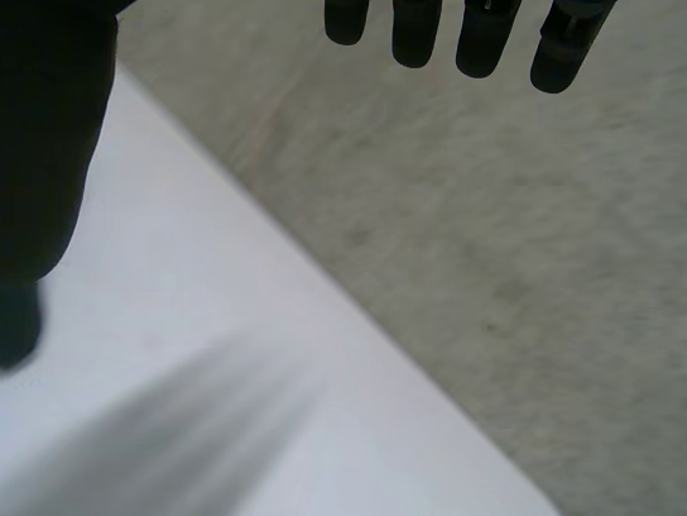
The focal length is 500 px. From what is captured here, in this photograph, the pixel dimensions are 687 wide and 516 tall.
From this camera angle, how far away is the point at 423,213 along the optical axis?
0.637 m

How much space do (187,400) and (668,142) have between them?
54.8 centimetres

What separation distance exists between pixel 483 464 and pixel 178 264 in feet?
1.358

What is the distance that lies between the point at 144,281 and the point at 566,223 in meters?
0.465

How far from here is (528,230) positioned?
0.602 m

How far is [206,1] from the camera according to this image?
2.231 ft

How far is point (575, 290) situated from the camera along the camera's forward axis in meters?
0.597

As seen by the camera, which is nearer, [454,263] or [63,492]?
[63,492]

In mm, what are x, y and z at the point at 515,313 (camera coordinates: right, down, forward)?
(211, 67, 623)

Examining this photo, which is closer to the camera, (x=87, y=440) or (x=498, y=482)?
(x=87, y=440)

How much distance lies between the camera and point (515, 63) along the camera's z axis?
576mm

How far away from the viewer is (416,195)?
0.636 metres

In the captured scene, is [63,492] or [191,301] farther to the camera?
[191,301]

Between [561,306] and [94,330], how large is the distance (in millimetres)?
509

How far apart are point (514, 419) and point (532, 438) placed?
1.21 inches

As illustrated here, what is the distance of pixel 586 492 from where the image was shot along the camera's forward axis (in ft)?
2.074

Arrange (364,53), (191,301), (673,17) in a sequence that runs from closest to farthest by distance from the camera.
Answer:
(191,301), (673,17), (364,53)

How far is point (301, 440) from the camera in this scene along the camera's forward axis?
395 millimetres

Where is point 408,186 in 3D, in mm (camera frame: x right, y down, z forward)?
(82, -91, 637)

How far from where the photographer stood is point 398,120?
62.7cm

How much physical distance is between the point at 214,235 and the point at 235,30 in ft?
1.047

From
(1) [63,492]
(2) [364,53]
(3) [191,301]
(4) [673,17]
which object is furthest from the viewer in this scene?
(2) [364,53]

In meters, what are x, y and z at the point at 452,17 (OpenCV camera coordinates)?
(0.130, -0.287, 0.588)
